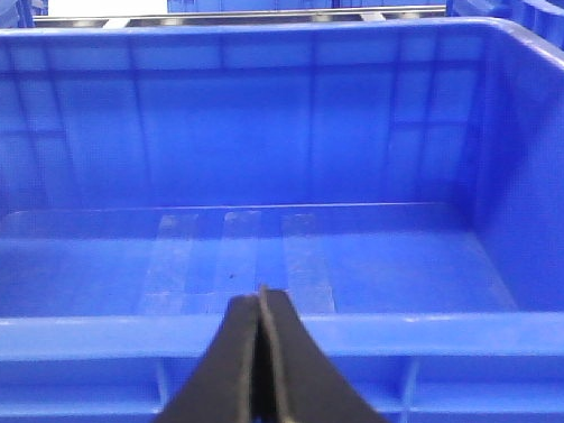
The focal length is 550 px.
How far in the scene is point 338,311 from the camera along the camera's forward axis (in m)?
0.371

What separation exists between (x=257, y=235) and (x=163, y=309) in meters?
0.102

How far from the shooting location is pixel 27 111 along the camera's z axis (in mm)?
420

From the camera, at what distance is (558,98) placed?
0.319 m

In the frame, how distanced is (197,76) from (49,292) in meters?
0.189

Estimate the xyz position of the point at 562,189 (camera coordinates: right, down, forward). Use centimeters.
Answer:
(15.7, -1.3, 31.9)

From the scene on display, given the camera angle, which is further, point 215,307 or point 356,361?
point 215,307

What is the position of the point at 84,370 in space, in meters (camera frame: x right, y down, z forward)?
(-0.054, 0.044, 0.152)

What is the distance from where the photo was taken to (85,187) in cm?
45.8

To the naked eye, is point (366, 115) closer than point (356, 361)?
No

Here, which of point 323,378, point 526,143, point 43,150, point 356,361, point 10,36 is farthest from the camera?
point 43,150

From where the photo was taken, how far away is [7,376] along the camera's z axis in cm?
15.4

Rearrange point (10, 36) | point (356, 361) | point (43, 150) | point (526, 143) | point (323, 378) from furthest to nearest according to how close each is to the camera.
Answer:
point (43, 150)
point (10, 36)
point (526, 143)
point (356, 361)
point (323, 378)

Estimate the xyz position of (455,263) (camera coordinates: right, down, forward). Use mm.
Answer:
(127, 37, 412)

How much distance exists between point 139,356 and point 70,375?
27 mm

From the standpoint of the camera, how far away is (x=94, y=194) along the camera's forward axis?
46.2 cm

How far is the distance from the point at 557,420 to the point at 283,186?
0.312m

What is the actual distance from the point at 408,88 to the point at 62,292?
295 mm

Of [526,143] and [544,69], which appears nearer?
[544,69]

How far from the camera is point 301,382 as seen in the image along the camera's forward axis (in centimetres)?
8.1

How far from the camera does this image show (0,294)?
0.385 meters

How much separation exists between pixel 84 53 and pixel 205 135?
10.8 cm

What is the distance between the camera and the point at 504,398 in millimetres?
161
